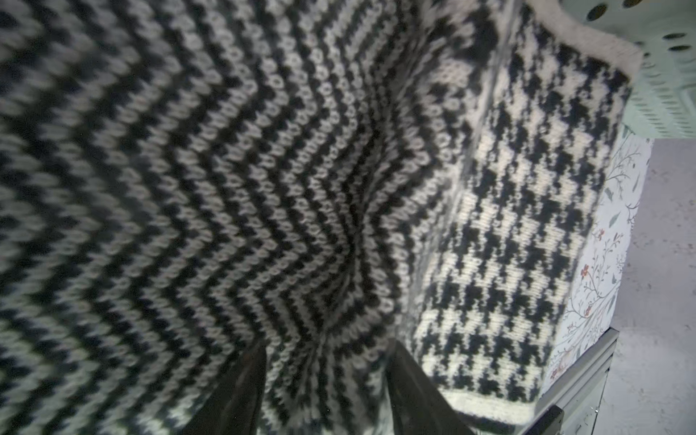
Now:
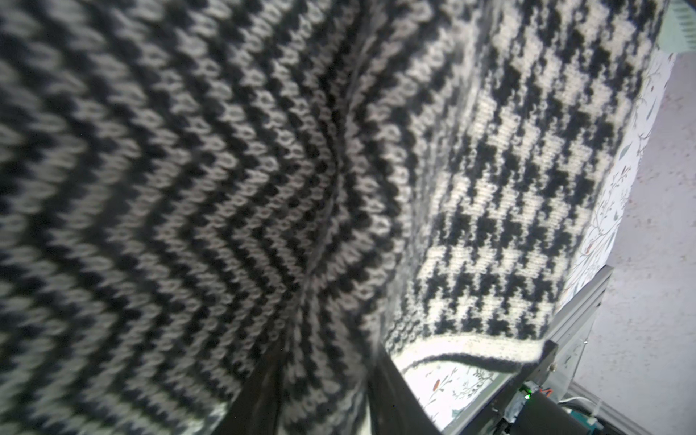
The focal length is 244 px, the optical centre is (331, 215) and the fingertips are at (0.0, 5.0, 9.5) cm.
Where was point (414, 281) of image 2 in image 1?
[411, 340]
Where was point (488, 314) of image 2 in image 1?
[478, 372]
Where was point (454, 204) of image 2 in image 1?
[444, 275]
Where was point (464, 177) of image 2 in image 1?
[453, 254]
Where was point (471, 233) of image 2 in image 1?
[460, 299]
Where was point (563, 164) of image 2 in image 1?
[540, 242]
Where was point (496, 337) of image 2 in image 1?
[487, 397]
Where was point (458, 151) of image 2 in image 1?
[446, 236]
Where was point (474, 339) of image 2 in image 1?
[466, 396]
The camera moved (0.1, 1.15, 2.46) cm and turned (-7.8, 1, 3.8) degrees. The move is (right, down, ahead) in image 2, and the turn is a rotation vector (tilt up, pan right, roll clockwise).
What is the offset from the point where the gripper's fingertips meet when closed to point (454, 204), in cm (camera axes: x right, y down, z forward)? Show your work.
Match in image 1: (444, 275)
Lens distortion: small, but non-square pixels can throw off triangulation
Depth by eye ~ 10.0 cm
Right of the camera = (x - centre x) * depth / focal length = (454 - 331) * 10.0 / 244 = 5.0 cm
Down from the camera = (y - centre y) * depth / focal length = (204 - 215) * 10.0 / 244 = -0.5 cm
From the fingertips = (right, down, depth) - fingertips = (5.0, -0.5, 10.0) - (0.0, 5.0, 9.5) = (5.0, -5.5, 0.5) cm
Would the fingertips close on that exact spot? no
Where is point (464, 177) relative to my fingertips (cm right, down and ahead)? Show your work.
Match in image 1: (453, 254)
Lens distortion: small, but non-square pixels can throw off triangulation
Depth by eye ~ 9.7 cm
Right of the camera = (x - centre x) * depth / focal length = (464 - 331) * 9.7 / 244 = 5.3 cm
Down from the camera = (y - centre y) * depth / focal length = (177 - 215) * 9.7 / 244 = -1.5 cm
From the fingertips = (right, down, depth) - fingertips = (5.3, -1.5, 9.7) - (0.0, 5.0, 9.5) = (5.3, -6.5, 0.2) cm
Would the fingertips close on that exact spot? no
